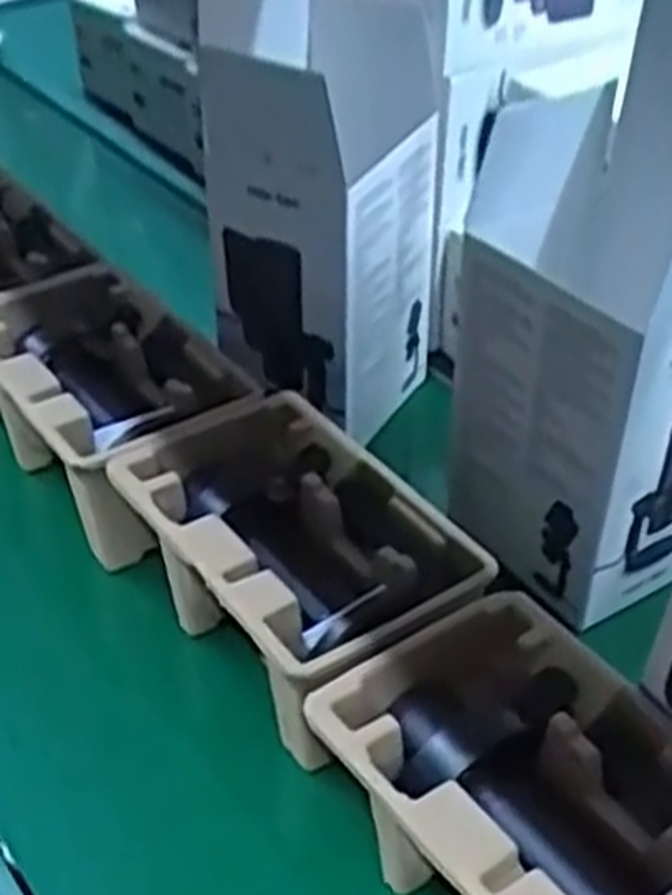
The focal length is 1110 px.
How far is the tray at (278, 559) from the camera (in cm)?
70.2
